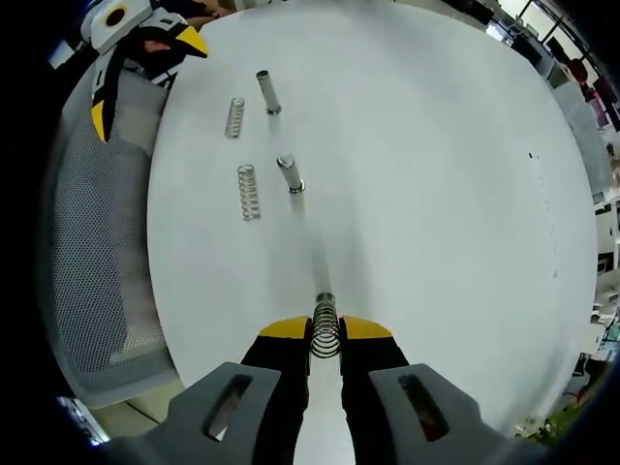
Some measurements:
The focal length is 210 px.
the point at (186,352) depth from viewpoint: 17 centimeters
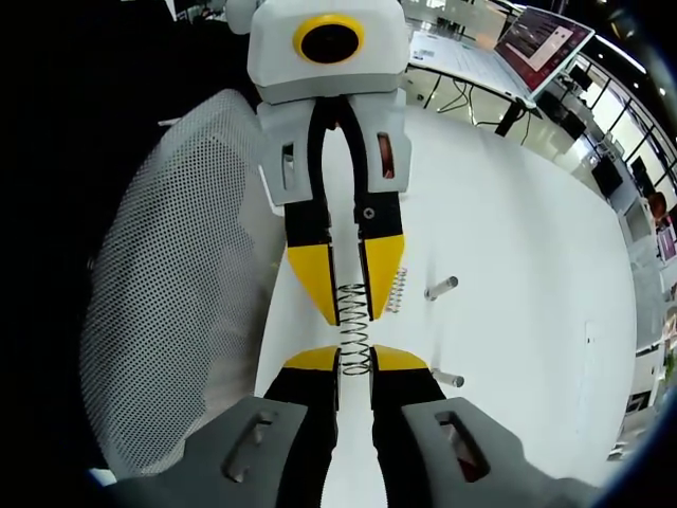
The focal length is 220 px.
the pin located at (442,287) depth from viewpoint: 21 centimeters
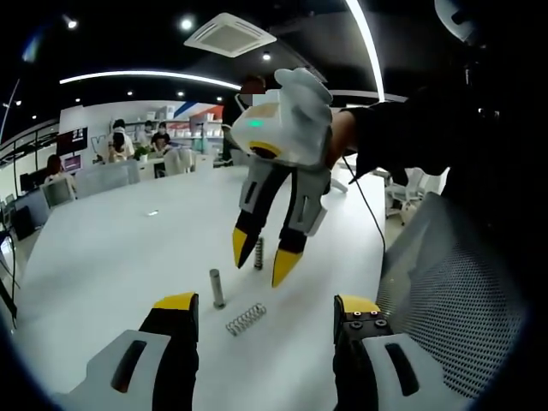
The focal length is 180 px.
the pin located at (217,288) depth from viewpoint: 19 centimeters
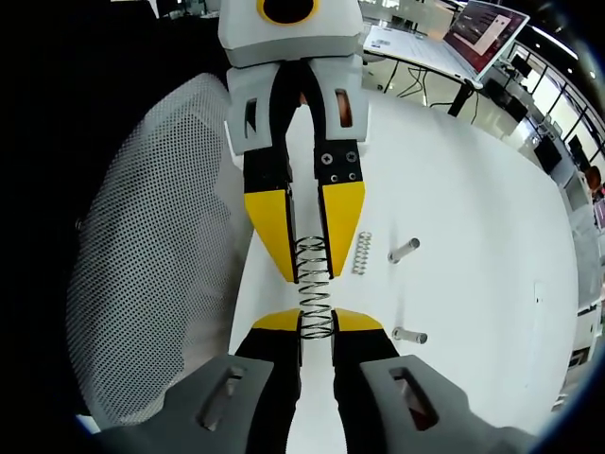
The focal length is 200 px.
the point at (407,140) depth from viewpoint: 33 centimeters
